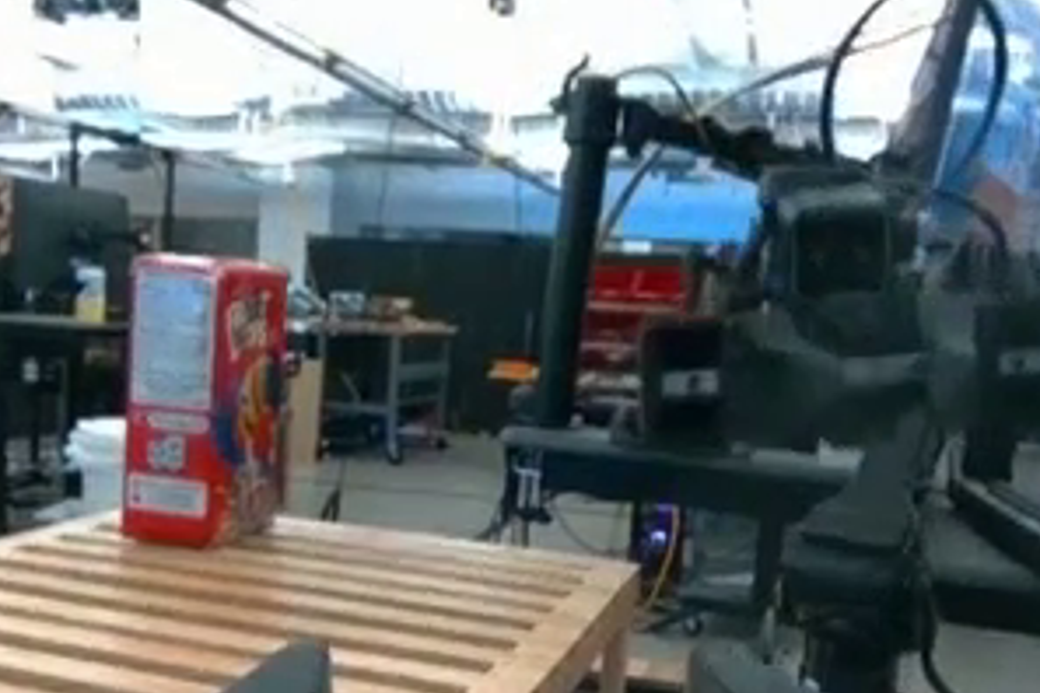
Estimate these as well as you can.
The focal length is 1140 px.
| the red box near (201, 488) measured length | 11.6 cm. |
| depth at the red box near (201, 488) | 46.9 cm. |
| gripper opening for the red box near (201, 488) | 6.8 cm. |
